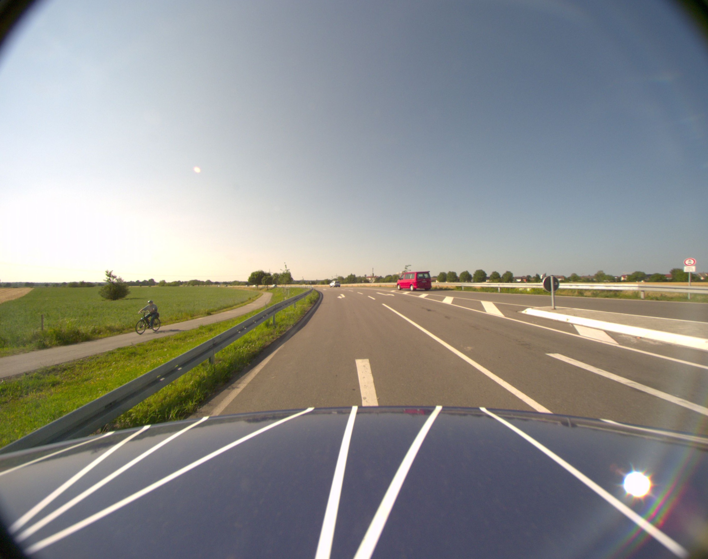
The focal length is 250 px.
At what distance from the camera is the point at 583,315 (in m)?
8.31

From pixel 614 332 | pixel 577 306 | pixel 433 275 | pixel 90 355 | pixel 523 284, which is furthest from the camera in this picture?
pixel 433 275

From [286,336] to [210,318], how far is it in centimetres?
1674

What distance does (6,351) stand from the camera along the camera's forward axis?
9.40 m

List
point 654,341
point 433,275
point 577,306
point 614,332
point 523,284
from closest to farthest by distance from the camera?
point 654,341
point 614,332
point 577,306
point 523,284
point 433,275

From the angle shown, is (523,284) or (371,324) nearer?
(371,324)

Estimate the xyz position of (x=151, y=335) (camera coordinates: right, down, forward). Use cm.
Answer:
(-1065, 276, 1297)

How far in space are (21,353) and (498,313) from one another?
18338 mm

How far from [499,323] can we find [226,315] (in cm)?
2175

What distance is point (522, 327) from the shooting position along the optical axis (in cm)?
754

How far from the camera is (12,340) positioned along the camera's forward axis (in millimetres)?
10012

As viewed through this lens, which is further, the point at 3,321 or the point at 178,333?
the point at 3,321

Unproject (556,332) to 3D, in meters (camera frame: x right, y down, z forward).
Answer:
(5.51, 1.37, 6.79)

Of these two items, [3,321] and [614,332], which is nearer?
[614,332]

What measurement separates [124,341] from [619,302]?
2347cm

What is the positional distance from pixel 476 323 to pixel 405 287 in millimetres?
18192

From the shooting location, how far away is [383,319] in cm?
995

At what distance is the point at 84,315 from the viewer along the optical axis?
20.0 meters

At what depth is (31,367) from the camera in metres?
7.23

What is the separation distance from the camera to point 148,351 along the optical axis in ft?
30.1

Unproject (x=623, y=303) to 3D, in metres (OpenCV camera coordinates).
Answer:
(12.67, 1.01, 11.74)

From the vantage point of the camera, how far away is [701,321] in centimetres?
743

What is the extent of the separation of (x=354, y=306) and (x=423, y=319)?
5626mm
